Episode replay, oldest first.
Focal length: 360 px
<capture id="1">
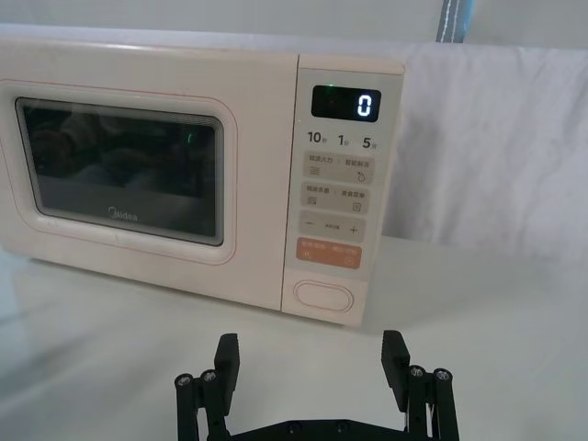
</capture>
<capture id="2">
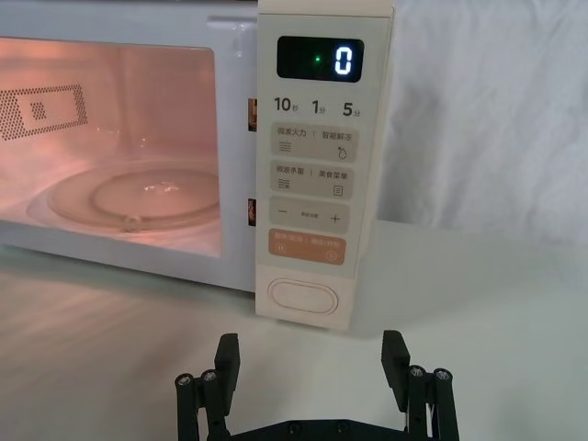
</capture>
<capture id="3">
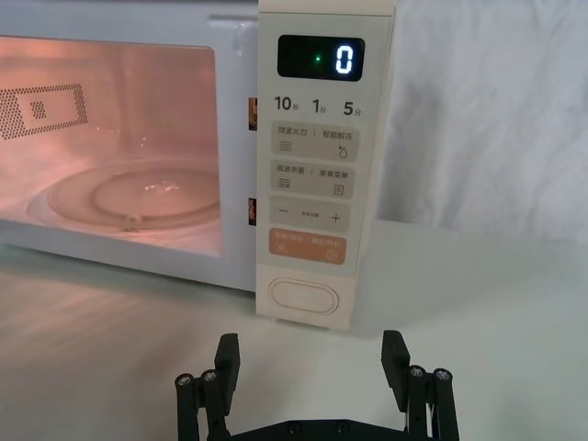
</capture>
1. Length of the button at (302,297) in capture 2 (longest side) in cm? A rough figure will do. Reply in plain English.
Somewhere around 6 cm.
